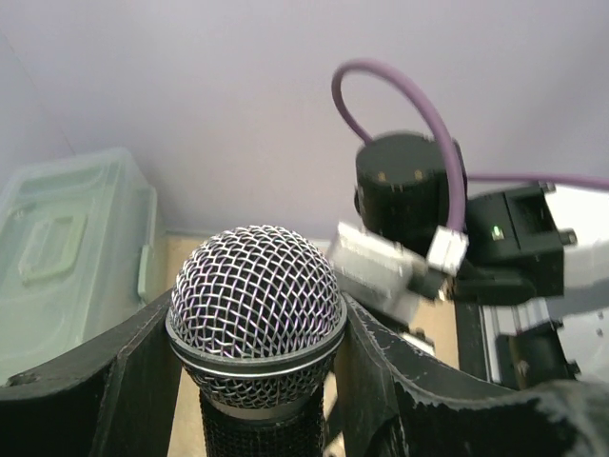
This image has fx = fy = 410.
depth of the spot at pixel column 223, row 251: 4 in
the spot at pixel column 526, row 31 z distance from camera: 19 in
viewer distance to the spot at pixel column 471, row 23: 19 in
